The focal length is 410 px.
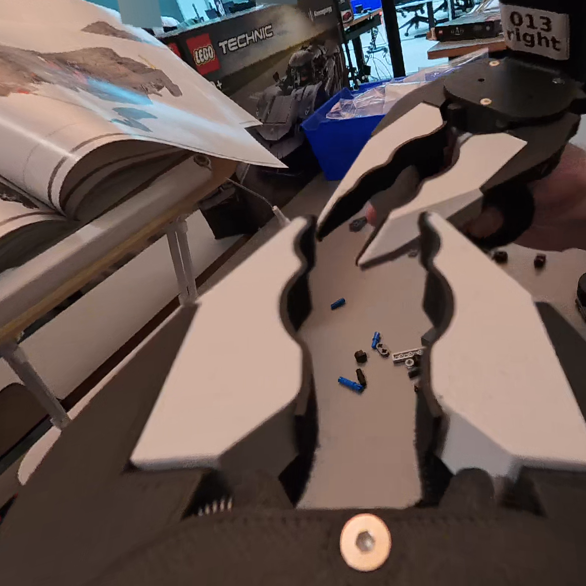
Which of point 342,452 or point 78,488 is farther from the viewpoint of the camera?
point 342,452

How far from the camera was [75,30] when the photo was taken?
37.3 centimetres

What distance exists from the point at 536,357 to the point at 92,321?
561mm

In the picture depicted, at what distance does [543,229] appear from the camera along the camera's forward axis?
0.812ft

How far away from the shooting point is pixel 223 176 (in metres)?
0.371

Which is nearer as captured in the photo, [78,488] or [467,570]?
[467,570]

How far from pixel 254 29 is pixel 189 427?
614 millimetres

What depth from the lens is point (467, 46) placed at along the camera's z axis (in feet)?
4.683

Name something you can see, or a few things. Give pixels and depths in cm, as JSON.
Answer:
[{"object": "table", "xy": [566, 279], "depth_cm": 34.0}, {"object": "open book", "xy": [26, 114], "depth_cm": 25.2}, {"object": "dark box", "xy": [251, 53], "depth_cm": 55.4}]

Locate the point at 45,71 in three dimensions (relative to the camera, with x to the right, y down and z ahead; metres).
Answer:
(-0.163, -0.152, 0.300)

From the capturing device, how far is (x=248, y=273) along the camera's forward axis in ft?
0.349

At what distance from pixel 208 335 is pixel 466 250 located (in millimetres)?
68

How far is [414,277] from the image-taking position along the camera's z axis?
414 mm

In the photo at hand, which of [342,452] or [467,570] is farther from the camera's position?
[342,452]

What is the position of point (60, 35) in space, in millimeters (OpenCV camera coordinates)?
(-185, -213, 358)

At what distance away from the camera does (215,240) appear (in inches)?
24.86

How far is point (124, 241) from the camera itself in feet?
0.997

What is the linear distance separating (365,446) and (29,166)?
269mm
